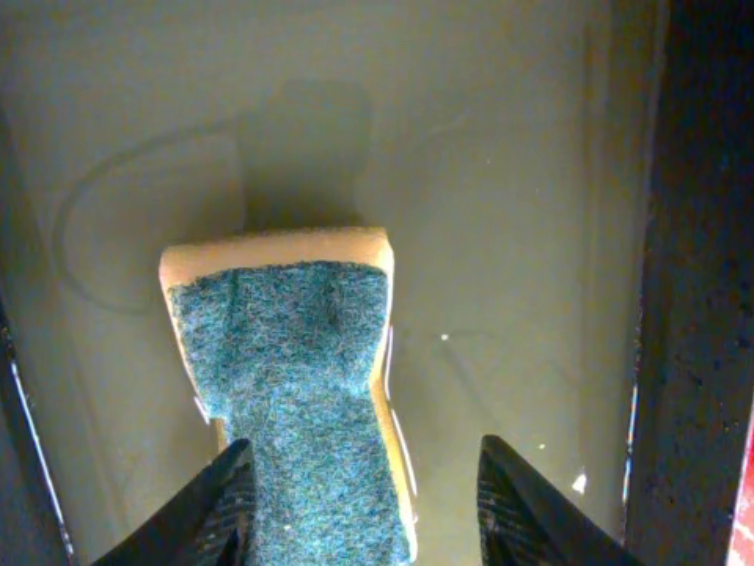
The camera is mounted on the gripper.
**Question:** Sideways distance, fingertips to the sponge near [277, 297] in centimetres? Reply in plain English.
**Answer:** Centering the tool tip on the sponge near [277, 297] calls for a sideways translation of 1.9 centimeters to the left.

**Question:** How much further along its pointing direction must the tool tip go to reach the level of the sponge near [277, 297] in centimetres? Reply in plain English.
**Answer:** The axial distance from the jaws to the sponge near [277, 297] is 2.7 centimeters.

**Question:** For alignment with the sponge near [277, 297], how much vertical motion in the tool frame does the gripper need in centimetres? Reply in plain English.
**Answer:** Viewed through the wrist-mounted camera, the sponge near [277, 297] is displaced vertically from the gripper's boresight by 2.1 centimeters up.

